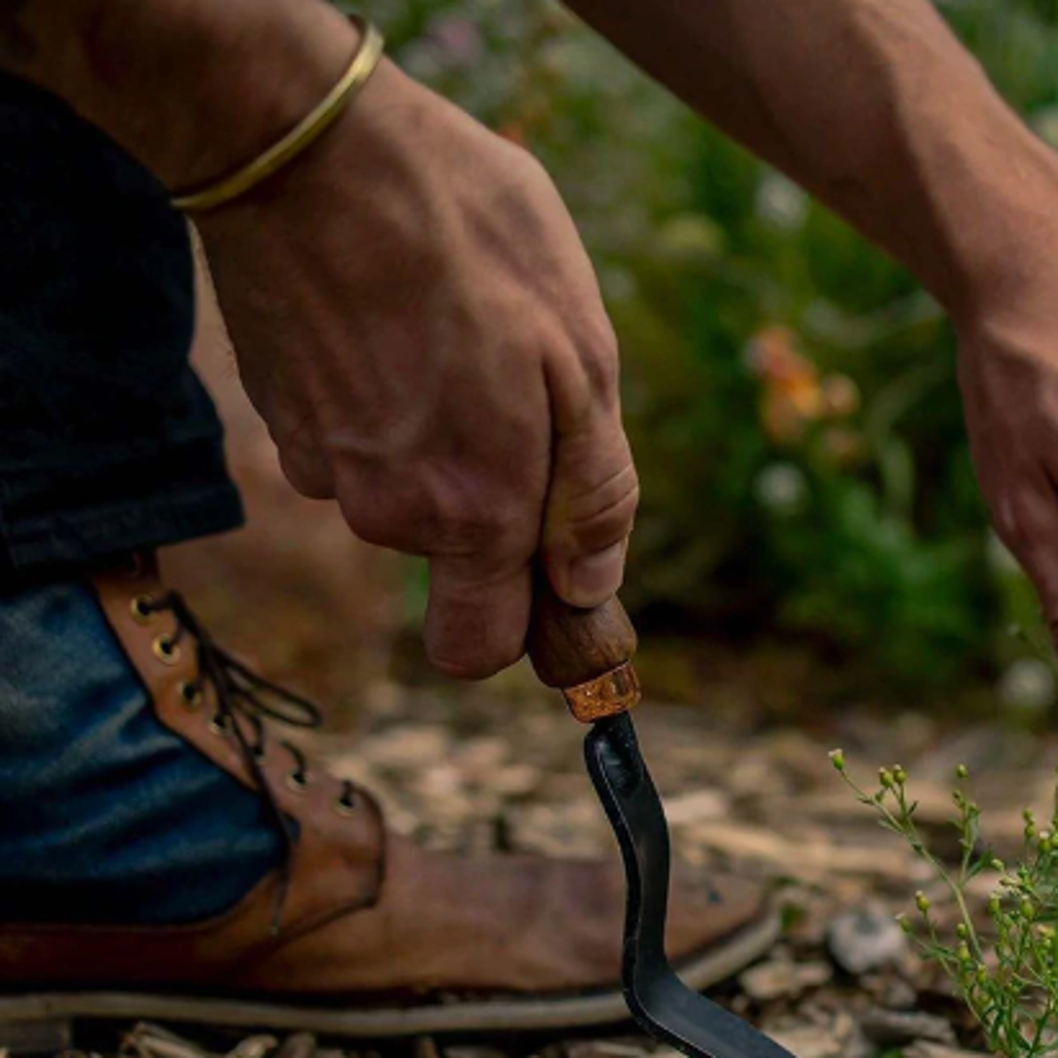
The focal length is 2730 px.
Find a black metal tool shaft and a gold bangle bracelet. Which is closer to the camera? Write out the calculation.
Black metal tool shaft: pixel (647, 881), depth ≈ 76.3 cm
Gold bangle bracelet: pixel (294, 135), depth ≈ 63.1 cm
Compare the depths: 63.1 < 76.3
Closer to the camera: gold bangle bracelet
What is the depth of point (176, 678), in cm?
84.2
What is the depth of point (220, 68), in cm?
62.2
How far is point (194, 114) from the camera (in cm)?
62.8
